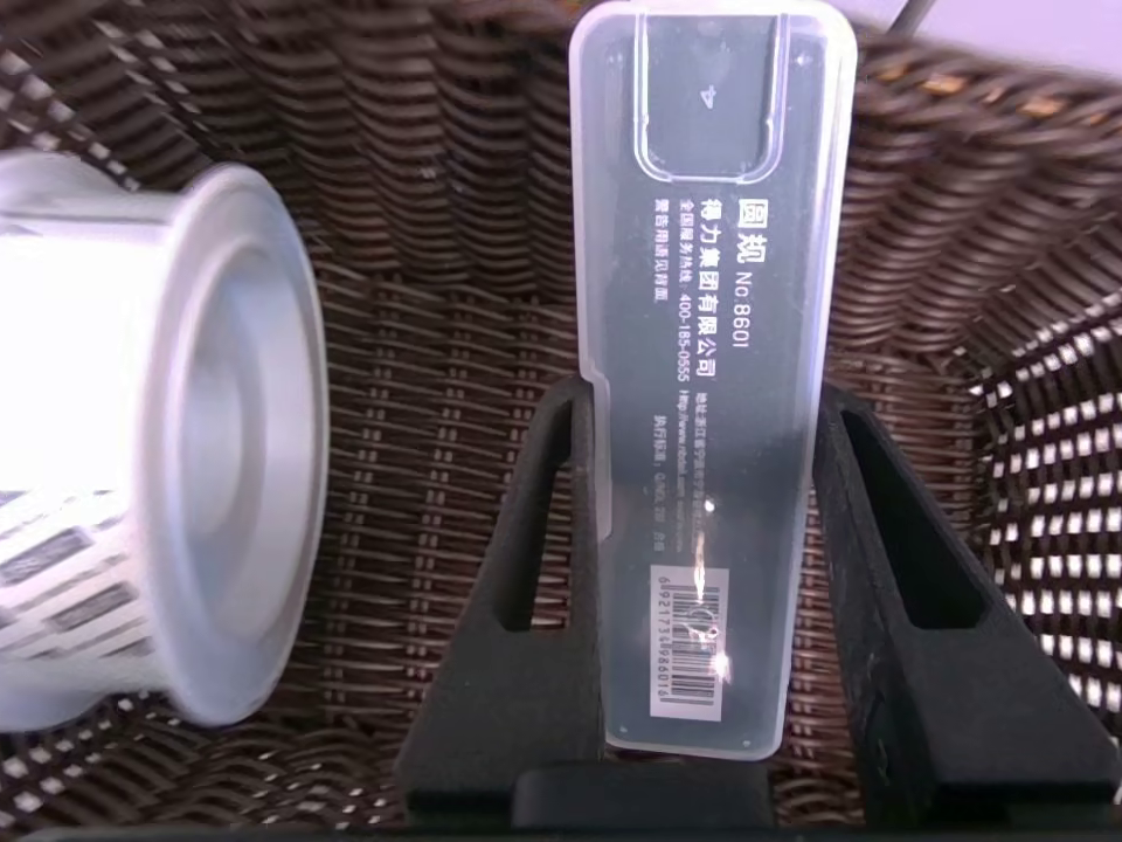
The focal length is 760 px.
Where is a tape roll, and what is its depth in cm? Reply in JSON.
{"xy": [91, 468], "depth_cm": 10.5}
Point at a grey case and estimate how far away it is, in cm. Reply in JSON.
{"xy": [711, 351], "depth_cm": 13.2}
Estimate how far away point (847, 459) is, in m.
0.119
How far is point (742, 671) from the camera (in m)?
0.154
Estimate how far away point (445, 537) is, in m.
0.209
